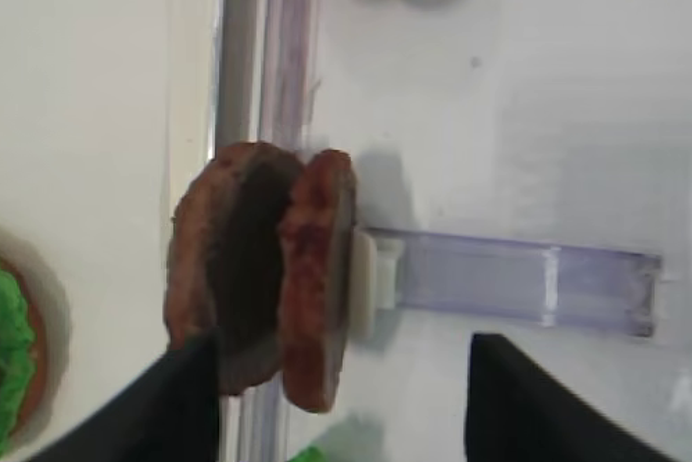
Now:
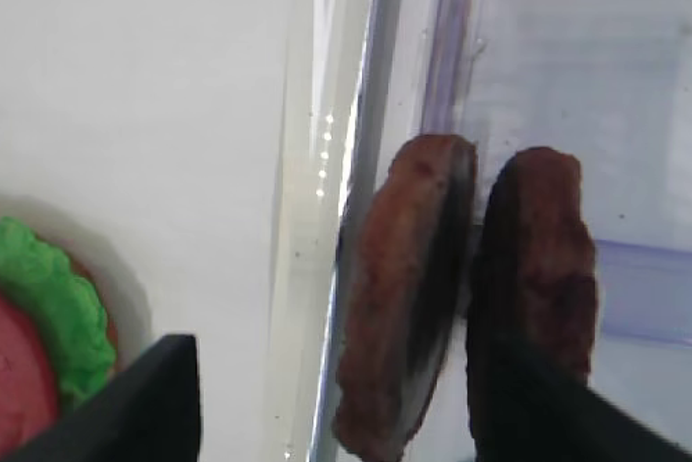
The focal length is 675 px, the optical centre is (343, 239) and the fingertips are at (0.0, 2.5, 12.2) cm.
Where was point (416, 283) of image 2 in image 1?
[210, 242]
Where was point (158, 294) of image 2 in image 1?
[74, 290]
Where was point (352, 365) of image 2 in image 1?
[169, 304]
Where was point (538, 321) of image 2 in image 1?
[288, 260]
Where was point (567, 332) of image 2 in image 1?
[304, 265]
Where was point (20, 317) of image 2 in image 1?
out of view
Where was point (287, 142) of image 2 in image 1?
[171, 163]
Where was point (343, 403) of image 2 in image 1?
[170, 337]
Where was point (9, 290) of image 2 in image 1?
out of view
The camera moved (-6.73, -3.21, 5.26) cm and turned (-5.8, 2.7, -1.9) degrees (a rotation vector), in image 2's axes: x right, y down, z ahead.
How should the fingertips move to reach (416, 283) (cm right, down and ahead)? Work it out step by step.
Same point in image 1: (210, 242)
Lens distortion: small
Without the rotation = (210, 242) rotated by (5.8, -2.7, 1.9) degrees = (177, 168)
Parallax in x = 177 - 416 = -239 px
Pixels from centre = 177 - 343 = -166 px
Depth = (focal length * move right - pixels from centre * move ahead) / parallax = (675 * (-6.73) - (-166) * 5.26) / (-239) = (-4542.75 - (-873.16)) / (-239) = -3669.59 / (-239) = 15.4 cm
Right of the camera = (x - centre x) * depth / focal length = (416 - 343) * 15.4 / 675 = 1.7 cm
Down from the camera = (y - centre y) * depth / focal length = (283 - 239) * 15.4 / 675 = 1.0 cm
From the fingertips = (right, down, depth) - fingertips = (1.7, 1.0, 15.4) - (0.0, 2.5, 12.2) = (1.7, -1.5, 3.2) cm
Would the fingertips close on that exact spot? no
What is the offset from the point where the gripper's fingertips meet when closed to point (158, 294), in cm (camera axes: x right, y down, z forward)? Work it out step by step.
Same point in image 1: (74, 290)
Lens distortion: small
Without the rotation = (74, 290) rotated by (5.8, -2.7, 1.9) degrees = (36, 212)
Parallax in x = 36 - 158 = -122 px
Pixels from centre = 36 - 343 = -307 px
Depth = (focal length * move right - pixels from centre * move ahead) / parallax = (675 * (-6.73) - (-307) * 5.26) / (-122) = (-4542.75 - (-1614.82)) / (-122) = -2927.93 / (-122) = 24.0 cm
Right of the camera = (x - centre x) * depth / focal length = (158 - 343) * 24.0 / 675 = -6.6 cm
Down from the camera = (y - centre y) * depth / focal length = (294 - 239) * 24.0 / 675 = 2.0 cm
From the fingertips = (right, down, depth) - fingertips = (-6.6, 2.0, 24.0) - (0.0, 2.5, 12.2) = (-6.6, -0.5, 11.8) cm
Would the fingertips close on that exact spot? no
